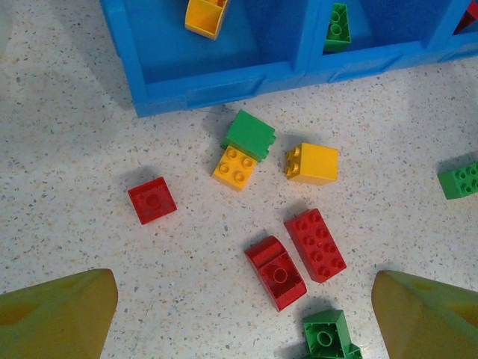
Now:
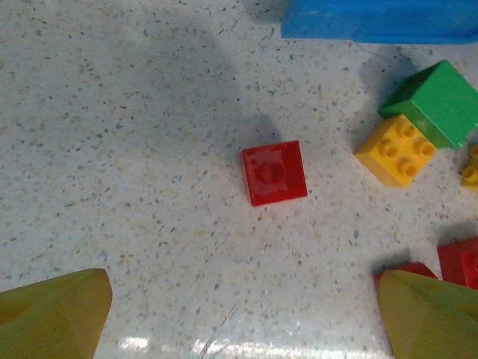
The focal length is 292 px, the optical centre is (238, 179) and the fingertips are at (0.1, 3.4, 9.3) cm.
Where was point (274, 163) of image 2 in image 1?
[151, 194]
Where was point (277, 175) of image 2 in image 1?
[154, 202]
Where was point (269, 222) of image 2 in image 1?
[164, 235]
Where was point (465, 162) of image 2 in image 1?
[285, 164]
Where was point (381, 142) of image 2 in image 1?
[219, 165]
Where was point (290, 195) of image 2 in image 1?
[166, 212]
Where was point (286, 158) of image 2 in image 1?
[157, 189]
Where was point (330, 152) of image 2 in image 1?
[194, 179]
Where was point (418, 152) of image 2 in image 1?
[244, 165]
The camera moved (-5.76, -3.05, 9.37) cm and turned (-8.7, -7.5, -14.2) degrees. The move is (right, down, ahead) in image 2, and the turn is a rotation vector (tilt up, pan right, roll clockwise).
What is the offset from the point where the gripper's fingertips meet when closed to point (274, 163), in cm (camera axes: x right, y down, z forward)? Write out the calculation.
Match in image 1: (151, 194)
Lens distortion: small
Without the rotation = (151, 194) rotated by (8.7, 7.5, 14.2) degrees = (195, 133)
Disparity in x = 195 - 274 = -79 px
Pixels from centre = 195 - 238 = -43 px
Depth = (focal length · move right - pixels from centre · move ahead) / disparity = (292 · (-5.76) - (-43) · 9.37) / (-79) = (-1681.92 - (-402.91)) / (-79) = -1279.01 / (-79) = 16.2 cm
Right of the camera = (x - centre x) · depth / focal length = (274 - 238) · 16.2 / 292 = 2.0 cm
Down from the camera = (y - centre y) · depth / focal length = (163 - 179) · 16.2 / 292 = -0.9 cm
From the fingertips = (right, down, depth) - fingertips = (2.0, -0.9, 16.2) - (0.1, 3.4, 9.3) = (1.9, -4.3, 6.9) cm
Between the fingers? no
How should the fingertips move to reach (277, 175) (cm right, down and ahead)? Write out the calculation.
Match in image 1: (154, 202)
Lens distortion: small
Without the rotation = (154, 202) rotated by (8.7, 7.5, 14.2) degrees = (196, 142)
Disparity in x = 196 - 277 = -81 px
Pixels from centre = 196 - 238 = -42 px
Depth = (focal length · move right - pixels from centre · move ahead) / disparity = (292 · (-5.76) - (-42) · 9.37) / (-81) = (-1681.92 - (-393.54)) / (-81) = -1288.38 / (-81) = 15.9 cm
Right of the camera = (x - centre x) · depth / focal length = (277 - 238) · 15.9 / 292 = 2.1 cm
Down from the camera = (y - centre y) · depth / focal length = (175 - 179) · 15.9 / 292 = -0.2 cm
From the fingertips = (right, down, depth) - fingertips = (2.1, -0.2, 15.9) - (0.1, 3.4, 9.3) = (2.0, -3.6, 6.6) cm
Between the fingers? no
